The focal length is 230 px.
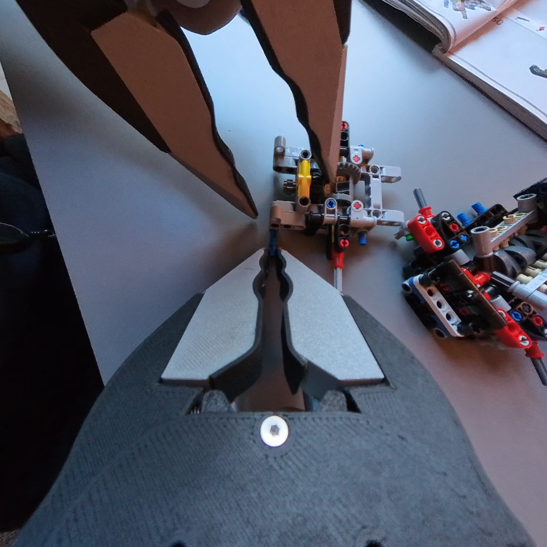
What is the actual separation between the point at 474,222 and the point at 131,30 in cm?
19.3

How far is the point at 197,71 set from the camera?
85mm

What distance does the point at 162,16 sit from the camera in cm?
7.8

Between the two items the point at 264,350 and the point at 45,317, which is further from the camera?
the point at 45,317

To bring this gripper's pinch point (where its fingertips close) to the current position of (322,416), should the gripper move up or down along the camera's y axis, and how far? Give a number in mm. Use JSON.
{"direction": "down", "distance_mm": 47}

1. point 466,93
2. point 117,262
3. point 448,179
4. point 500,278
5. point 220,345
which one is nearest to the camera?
point 220,345

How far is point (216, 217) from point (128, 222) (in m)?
0.06

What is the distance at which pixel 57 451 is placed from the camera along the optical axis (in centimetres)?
21.2

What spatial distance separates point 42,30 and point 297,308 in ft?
0.40

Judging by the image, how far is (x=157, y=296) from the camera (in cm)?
14.6

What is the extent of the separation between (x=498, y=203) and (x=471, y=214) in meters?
0.02

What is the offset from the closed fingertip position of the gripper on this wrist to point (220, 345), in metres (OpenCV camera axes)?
(-0.017, 0.037, -0.079)

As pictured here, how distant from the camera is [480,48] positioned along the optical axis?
200 mm

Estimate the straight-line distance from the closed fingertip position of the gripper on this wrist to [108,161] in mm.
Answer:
139

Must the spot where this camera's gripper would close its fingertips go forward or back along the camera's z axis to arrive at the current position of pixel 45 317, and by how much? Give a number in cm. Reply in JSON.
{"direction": "forward", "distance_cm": 3.6}

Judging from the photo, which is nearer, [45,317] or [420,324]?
[420,324]

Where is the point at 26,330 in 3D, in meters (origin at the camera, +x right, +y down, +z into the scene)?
(-0.190, 0.043, 0.176)

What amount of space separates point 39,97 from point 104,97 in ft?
0.55

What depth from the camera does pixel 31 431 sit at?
191mm

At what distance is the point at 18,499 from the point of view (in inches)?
8.65

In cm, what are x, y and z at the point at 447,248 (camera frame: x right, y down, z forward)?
(10.1, -1.5, 13.3)

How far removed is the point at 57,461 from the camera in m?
0.21

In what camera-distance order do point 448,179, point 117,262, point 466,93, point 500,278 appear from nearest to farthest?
point 500,278 < point 117,262 < point 448,179 < point 466,93

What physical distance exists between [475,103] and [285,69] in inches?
8.01

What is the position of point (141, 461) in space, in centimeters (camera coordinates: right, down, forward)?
(-2.6, 3.7, 4.5)

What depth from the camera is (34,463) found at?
0.666ft

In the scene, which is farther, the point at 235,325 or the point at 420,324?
the point at 420,324
